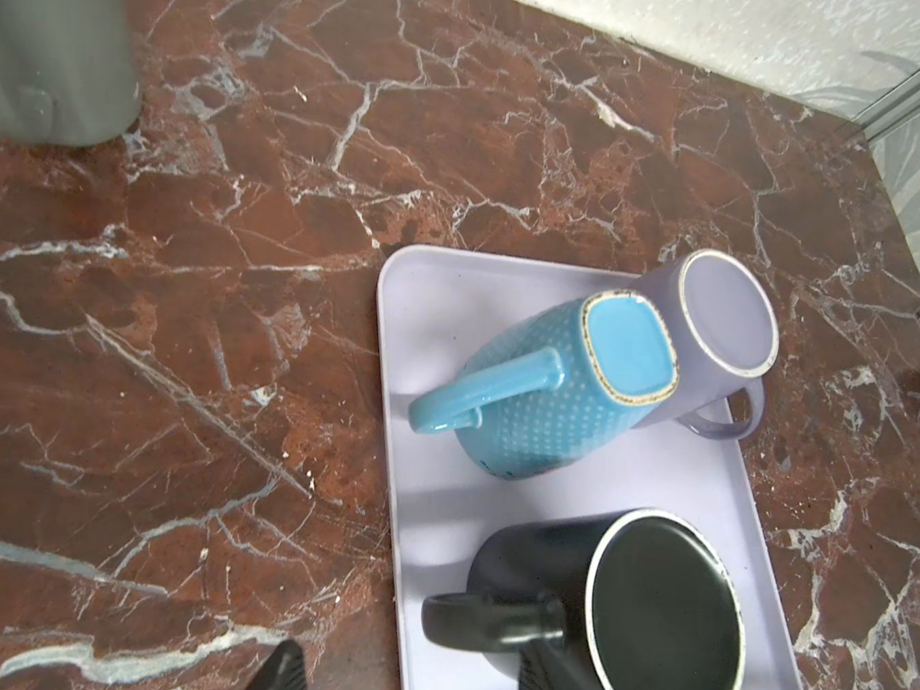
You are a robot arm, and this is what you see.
In which horizontal direction in the image must the black mug at [616, 587] be moved to line up with the gripper?
left
Which vertical direction in the image takes the gripper away from the lavender mug at [707, 296], down or up?
down
What camera-frame translation would place the handle at [448, 406] exactly where the lavender mug at [707, 296] is (left/right, up/down, forward/back)? A rough figure will do.
right by 6 inches, up by 2 inches, forward by 2 inches
Say whether the lavender mug at [707, 296] appears up or down from the black mug at [616, 587] in the image.
up
If the black mug at [616, 587] stays put, does the lavender mug at [707, 296] need a nudge closer to the camera or farther from the camera to meet it?
closer
